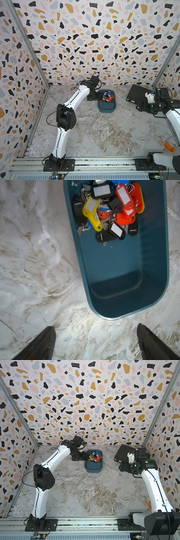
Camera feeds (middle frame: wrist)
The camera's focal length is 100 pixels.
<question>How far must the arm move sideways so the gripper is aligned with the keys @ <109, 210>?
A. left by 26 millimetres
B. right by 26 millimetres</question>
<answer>B</answer>
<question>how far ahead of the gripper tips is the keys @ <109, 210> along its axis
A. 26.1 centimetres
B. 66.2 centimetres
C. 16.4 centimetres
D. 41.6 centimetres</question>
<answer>C</answer>
